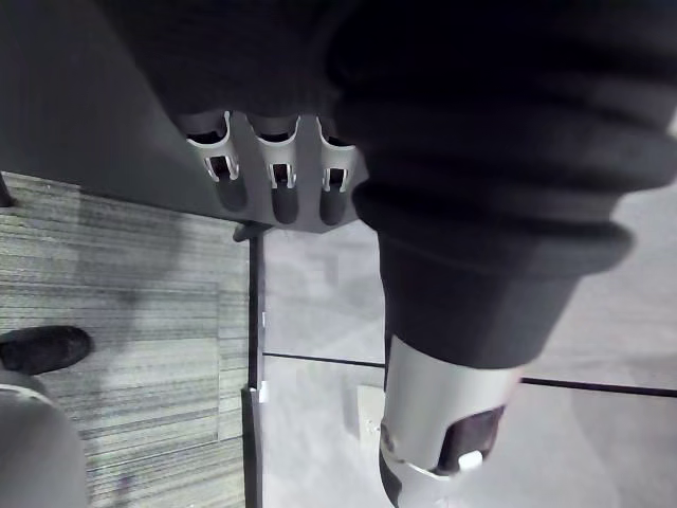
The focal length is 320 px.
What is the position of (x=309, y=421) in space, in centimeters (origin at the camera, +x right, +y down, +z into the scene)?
(-6.4, 27.3, 55.5)

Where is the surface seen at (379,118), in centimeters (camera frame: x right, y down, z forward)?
(0.6, -2.5, 5.5)

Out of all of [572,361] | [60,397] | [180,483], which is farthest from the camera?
[180,483]

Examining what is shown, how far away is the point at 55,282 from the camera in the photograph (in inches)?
20.17

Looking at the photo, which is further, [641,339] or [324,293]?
[324,293]

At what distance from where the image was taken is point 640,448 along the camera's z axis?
0.229 m

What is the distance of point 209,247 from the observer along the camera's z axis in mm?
681

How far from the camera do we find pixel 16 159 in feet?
0.903

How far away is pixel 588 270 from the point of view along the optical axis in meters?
0.058

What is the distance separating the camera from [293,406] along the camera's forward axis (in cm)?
60.0

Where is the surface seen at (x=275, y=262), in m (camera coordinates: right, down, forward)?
(-0.155, -0.003, 0.697)

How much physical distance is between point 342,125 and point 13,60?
23.0 cm

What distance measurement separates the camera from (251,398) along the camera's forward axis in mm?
691

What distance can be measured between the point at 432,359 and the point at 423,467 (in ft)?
0.129

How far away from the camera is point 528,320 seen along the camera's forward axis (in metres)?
0.063

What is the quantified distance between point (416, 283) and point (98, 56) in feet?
0.722

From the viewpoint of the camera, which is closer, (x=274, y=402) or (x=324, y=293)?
(x=324, y=293)

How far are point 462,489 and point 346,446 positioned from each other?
19.3cm

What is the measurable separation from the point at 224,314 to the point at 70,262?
27.3cm

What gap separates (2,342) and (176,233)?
11.72 inches

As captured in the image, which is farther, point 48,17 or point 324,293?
point 324,293

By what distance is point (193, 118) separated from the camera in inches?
3.28

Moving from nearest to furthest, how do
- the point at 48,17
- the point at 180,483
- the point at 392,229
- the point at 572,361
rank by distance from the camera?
the point at 392,229 → the point at 48,17 → the point at 572,361 → the point at 180,483
